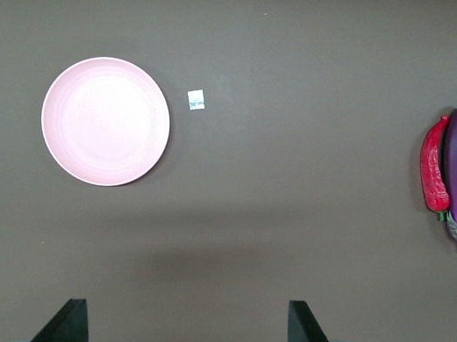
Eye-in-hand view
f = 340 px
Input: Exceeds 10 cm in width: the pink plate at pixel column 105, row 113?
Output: Yes
